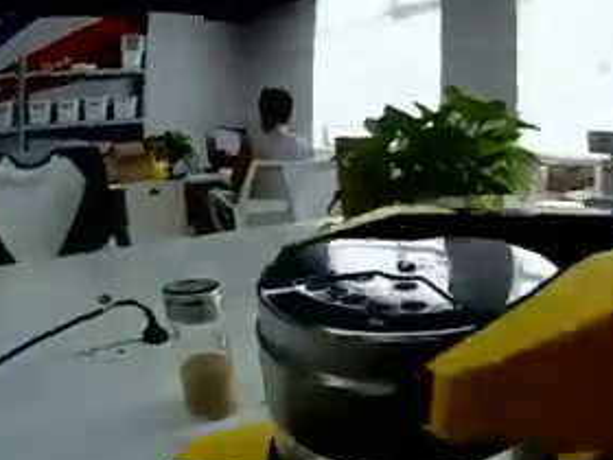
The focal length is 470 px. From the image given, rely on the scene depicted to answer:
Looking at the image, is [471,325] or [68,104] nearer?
[471,325]

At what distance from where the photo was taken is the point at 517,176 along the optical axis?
0.928m

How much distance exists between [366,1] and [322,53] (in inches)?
29.96

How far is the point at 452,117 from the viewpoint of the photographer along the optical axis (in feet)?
3.081

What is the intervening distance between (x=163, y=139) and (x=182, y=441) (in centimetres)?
316.3

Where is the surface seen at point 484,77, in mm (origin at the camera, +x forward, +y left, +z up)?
(2658, -1103, 980)

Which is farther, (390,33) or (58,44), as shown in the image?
(58,44)

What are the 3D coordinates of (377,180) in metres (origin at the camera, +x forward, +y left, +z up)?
(1.032, -0.160, 0.112)

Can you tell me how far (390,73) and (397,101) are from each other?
0.249 metres

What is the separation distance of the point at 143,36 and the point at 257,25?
1.448 metres

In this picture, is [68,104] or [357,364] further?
[68,104]

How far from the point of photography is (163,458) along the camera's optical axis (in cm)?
34.9

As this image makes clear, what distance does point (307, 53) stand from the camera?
4467mm

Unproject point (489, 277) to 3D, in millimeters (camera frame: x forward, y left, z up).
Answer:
(68, -28, -8)

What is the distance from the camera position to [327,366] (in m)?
0.066

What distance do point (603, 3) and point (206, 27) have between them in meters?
4.442

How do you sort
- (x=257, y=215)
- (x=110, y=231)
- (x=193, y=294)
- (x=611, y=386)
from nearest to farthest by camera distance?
(x=611, y=386) → (x=193, y=294) → (x=110, y=231) → (x=257, y=215)

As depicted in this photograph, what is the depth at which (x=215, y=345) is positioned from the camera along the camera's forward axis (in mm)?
405

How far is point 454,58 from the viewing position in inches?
112.27

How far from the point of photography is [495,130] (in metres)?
0.899

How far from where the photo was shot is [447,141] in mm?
899

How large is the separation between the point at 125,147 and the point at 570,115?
9.284 ft

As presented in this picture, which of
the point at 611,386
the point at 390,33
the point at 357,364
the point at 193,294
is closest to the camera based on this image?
the point at 611,386
